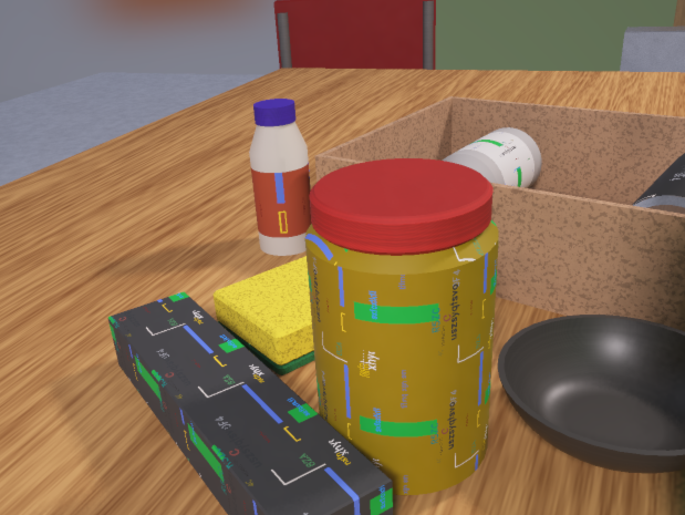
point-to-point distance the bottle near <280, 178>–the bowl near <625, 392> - 27 centimetres
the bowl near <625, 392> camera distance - 35 centimetres
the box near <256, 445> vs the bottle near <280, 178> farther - the bottle
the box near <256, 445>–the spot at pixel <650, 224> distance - 24 centimetres
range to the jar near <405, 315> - 25 centimetres
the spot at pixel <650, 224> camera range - 38 centimetres
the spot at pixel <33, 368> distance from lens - 40 centimetres
